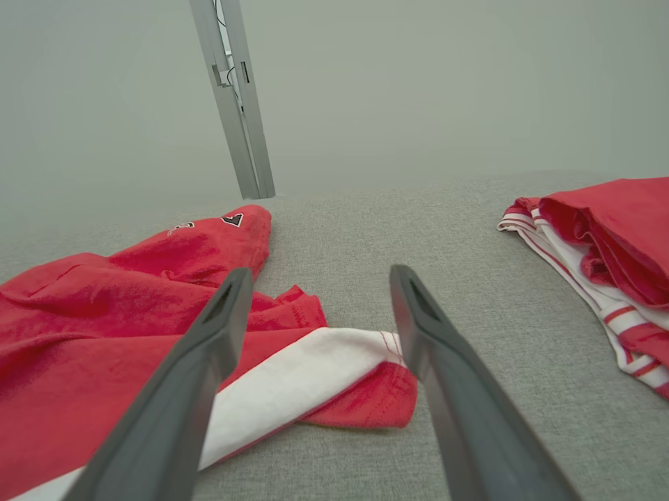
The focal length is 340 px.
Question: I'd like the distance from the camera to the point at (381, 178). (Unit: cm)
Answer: About 72.5 cm.

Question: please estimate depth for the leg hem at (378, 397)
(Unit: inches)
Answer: Looks like 6.9 in.

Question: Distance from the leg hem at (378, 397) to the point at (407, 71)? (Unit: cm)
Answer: The distance is about 60.0 cm.

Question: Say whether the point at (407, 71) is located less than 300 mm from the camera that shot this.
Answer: no

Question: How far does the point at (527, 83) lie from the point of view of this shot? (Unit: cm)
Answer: About 63.6 cm.

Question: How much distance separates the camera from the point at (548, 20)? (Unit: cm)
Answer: The depth is 58.3 cm.

